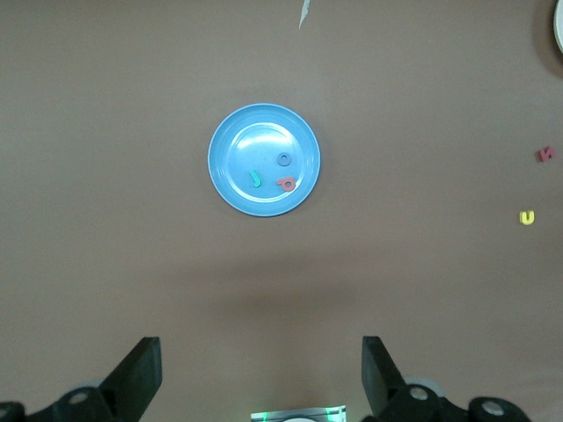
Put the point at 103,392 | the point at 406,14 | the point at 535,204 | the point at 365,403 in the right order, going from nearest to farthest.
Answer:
1. the point at 103,392
2. the point at 406,14
3. the point at 535,204
4. the point at 365,403

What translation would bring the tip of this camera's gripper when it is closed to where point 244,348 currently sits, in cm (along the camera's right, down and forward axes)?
(-6.7, 20.3, 50.9)

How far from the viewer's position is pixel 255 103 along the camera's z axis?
0.61 metres

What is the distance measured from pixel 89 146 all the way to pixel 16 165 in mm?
139

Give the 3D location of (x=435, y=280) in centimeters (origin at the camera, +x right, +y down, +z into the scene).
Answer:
(29.6, 12.7, 66.2)

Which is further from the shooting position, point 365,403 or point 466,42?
point 365,403

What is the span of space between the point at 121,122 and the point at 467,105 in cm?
62.9

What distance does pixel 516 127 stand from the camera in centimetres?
62.6

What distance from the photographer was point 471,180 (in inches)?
25.11

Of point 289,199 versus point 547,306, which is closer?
point 289,199

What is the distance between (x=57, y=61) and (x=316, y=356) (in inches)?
28.53

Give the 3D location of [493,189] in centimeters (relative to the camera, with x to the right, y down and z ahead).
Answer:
(39.5, -4.8, 64.1)

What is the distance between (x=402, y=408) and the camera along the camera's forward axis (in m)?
0.10

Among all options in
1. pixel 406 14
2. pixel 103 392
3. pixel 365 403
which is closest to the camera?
pixel 103 392

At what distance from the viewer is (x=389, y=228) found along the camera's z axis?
64.7 cm

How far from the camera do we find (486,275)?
663 millimetres

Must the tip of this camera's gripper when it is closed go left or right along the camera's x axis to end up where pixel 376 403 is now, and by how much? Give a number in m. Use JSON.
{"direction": "right", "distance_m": 0.045}

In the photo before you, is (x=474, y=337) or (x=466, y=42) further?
(x=474, y=337)

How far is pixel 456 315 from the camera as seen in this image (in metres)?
0.67

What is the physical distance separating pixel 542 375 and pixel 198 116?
856 millimetres

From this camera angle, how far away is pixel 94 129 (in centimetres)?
61.1

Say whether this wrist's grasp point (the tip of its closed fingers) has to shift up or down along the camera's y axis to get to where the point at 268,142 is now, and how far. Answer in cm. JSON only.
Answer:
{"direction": "up", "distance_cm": 19.2}

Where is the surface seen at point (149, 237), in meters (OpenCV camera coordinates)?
(-0.252, 0.043, 0.639)

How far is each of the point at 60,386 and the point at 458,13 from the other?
3.392 feet

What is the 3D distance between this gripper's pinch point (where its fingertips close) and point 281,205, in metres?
0.47

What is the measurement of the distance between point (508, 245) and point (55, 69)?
0.90 meters

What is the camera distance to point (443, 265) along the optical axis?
0.66m
